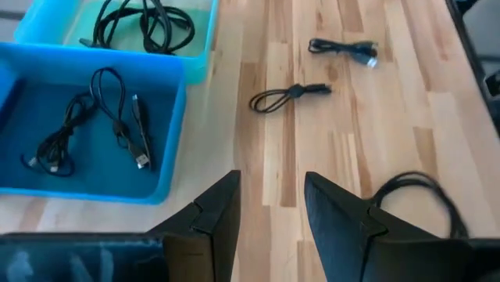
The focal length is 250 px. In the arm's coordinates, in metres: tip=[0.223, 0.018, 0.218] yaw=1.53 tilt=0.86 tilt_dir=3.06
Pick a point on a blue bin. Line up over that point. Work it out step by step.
Blue bin: at (45, 71)
Going straight down, the gripper lands at: (251, 250)
Offset right in the image: about -0.296 m
Offset up in the image: about 0.226 m
Image right, in the arm's axes = (cos(yaw), sin(yaw)) = (cos(1.53), sin(1.53)) = (0.041, 0.999)
Image up, in the arm's axes = (-sin(yaw), cos(yaw)) = (-0.999, 0.041)
Move = offset right * image right + offset up * image up = -0.296 * (0.041, 0.999) + 0.226 * (-0.999, 0.041) = (-0.238, -0.286) m
Goal = tip + move = (0.223, 0.018) + (-0.238, -0.286) = (-0.015, -0.268) m
Length of the move = sqrt((-0.238)^2 + (-0.286)^2) = 0.372 m
Lined up to begin with (within 0.02 m)? 0.372 >= 0.02, so no
